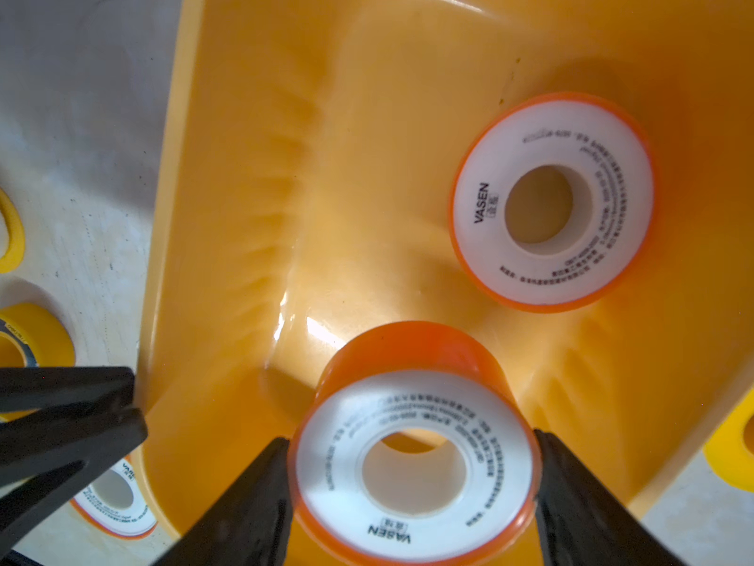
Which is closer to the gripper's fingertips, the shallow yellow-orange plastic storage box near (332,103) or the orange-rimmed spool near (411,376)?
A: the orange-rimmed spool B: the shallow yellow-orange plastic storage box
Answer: A
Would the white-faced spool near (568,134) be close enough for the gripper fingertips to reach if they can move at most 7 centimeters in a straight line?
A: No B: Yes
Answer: A
